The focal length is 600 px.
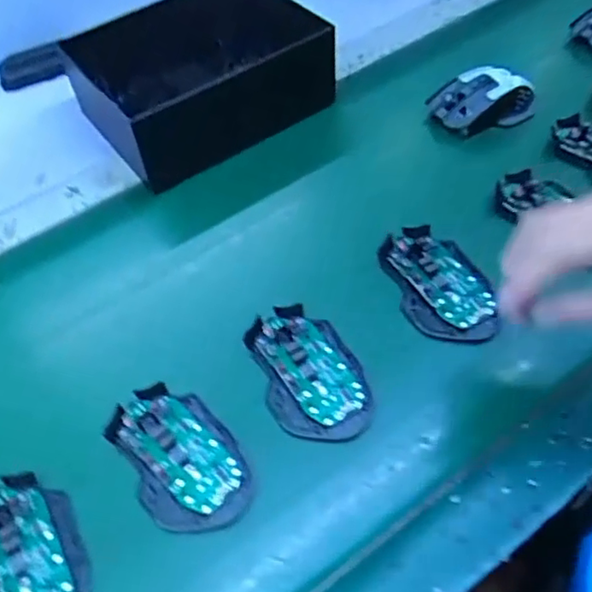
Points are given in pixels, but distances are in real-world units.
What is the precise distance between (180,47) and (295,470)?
517mm

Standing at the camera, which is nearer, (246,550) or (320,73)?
(246,550)

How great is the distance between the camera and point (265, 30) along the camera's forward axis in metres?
0.677

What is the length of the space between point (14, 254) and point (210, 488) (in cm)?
30.7

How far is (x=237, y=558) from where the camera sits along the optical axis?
0.387 metres

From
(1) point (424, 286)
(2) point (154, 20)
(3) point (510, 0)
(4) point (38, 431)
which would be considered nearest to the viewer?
(1) point (424, 286)

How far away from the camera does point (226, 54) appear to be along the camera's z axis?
0.712 metres

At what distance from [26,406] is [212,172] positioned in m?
0.289

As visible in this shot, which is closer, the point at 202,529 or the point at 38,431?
the point at 202,529

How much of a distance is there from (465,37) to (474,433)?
52.1cm

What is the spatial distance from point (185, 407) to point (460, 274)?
0.246 metres

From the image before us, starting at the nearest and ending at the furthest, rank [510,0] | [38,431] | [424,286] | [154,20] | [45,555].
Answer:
1. [45,555]
2. [424,286]
3. [38,431]
4. [154,20]
5. [510,0]

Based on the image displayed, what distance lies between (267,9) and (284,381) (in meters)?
0.419

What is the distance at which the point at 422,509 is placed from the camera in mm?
396

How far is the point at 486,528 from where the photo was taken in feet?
1.278

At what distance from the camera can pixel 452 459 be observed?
1.371ft

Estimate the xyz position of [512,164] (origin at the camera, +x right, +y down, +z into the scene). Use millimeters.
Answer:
(216, -131, 609)

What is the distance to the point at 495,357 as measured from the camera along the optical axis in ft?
1.540

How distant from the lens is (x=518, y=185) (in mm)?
547

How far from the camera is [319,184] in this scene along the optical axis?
0.612 metres

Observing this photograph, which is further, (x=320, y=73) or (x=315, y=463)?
(x=320, y=73)

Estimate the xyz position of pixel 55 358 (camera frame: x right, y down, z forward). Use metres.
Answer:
(-0.230, 0.060, 0.565)

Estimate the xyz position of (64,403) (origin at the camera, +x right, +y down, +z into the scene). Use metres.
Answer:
(-0.225, 0.105, 0.573)
